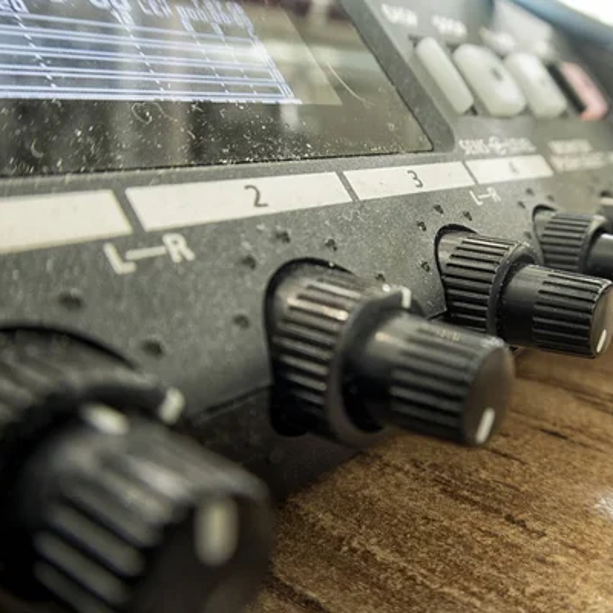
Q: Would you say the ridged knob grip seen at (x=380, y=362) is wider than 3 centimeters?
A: No.
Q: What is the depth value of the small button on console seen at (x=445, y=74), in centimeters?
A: Estimated at 14.0 centimeters.
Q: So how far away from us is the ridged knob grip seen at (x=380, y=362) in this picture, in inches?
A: Its depth is about 3.7 inches.
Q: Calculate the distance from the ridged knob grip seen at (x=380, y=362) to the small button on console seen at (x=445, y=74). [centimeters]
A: Just about 5.7 centimeters.
